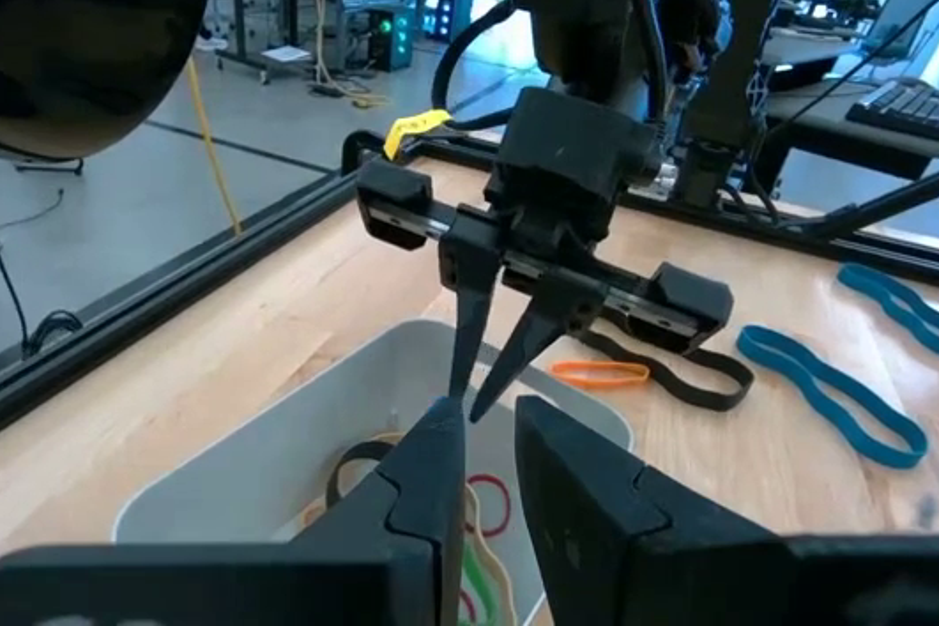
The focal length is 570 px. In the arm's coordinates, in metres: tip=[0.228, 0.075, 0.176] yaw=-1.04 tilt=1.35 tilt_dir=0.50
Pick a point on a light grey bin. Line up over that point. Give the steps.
Light grey bin: at (234, 496)
Going straight down, the gripper lands: below the image
Offset right in the image: about -0.082 m
Offset up in the image: about 0.086 m
Image right, in the arm's axes = (cos(yaw), sin(yaw)) = (cos(-1.04), sin(-1.04)) = (0.506, -0.862)
Image up, in the arm's axes = (-sin(yaw), cos(yaw)) = (0.862, 0.506)
Move = offset right * image right + offset up * image up = -0.082 * (0.506, -0.862) + 0.086 * (0.862, 0.506) = (0.033, 0.114) m
Target = tip + move = (0.228, 0.075) + (0.033, 0.114) = (0.261, 0.189) m
Distance to move = sqrt(0.033^2 + 0.114^2) = 0.119 m
Lined up before moving (within 0.02 m)? 0.119 >= 0.02, so no
